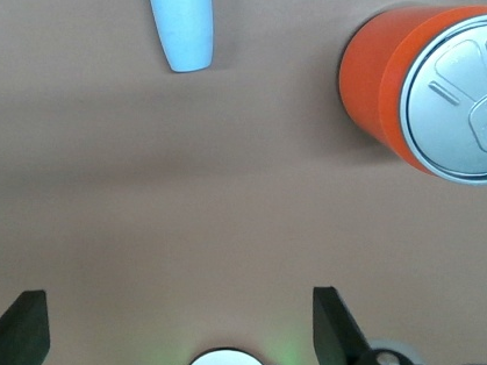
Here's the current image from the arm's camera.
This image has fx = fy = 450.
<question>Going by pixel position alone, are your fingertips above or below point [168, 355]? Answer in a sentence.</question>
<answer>The fingertips appear above point [168, 355] in the camera image.</answer>
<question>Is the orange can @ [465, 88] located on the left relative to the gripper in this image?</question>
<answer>nope</answer>
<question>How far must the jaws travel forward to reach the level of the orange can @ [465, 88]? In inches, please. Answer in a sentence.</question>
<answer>Along where the gripper points, the separation between its tips and the orange can @ [465, 88] is 10.3 in.</answer>
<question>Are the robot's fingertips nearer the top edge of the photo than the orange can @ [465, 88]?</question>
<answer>Nope.</answer>
